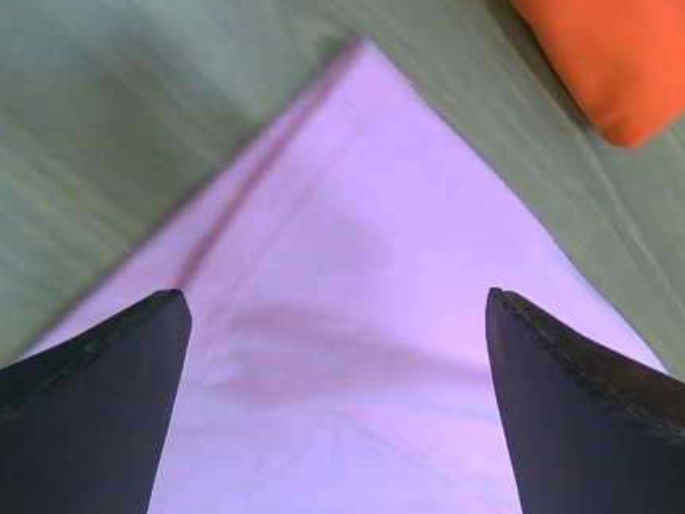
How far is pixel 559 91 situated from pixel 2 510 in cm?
23.8

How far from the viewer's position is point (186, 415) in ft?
0.779

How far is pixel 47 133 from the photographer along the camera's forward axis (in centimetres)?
19.7

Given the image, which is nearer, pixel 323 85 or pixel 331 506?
pixel 323 85

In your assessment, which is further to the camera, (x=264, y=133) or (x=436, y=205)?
(x=436, y=205)

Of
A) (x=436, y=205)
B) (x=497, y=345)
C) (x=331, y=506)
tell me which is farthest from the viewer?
(x=331, y=506)

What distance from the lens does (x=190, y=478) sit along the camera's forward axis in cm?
24.5

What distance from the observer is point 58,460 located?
8.9cm

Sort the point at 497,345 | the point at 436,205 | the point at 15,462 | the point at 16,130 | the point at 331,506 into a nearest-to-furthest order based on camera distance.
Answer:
the point at 15,462, the point at 497,345, the point at 16,130, the point at 436,205, the point at 331,506

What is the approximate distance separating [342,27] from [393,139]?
4.4 centimetres

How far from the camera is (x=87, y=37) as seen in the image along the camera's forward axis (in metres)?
0.192

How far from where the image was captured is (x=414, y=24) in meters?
0.224

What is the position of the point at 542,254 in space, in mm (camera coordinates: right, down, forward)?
(87, -1, 269)

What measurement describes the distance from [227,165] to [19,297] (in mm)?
81

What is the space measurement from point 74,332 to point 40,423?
0.467ft

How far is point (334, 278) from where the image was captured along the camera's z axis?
241mm

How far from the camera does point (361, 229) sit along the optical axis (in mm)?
239

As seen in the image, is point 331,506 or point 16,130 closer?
point 16,130

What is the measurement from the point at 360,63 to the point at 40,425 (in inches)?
6.75

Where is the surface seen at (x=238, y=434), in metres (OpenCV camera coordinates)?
(-0.040, 0.069, 0.247)

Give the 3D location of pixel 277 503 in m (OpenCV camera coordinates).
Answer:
(-0.027, 0.101, 0.261)

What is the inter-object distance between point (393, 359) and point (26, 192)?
0.149 metres

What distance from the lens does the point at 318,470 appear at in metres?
0.263
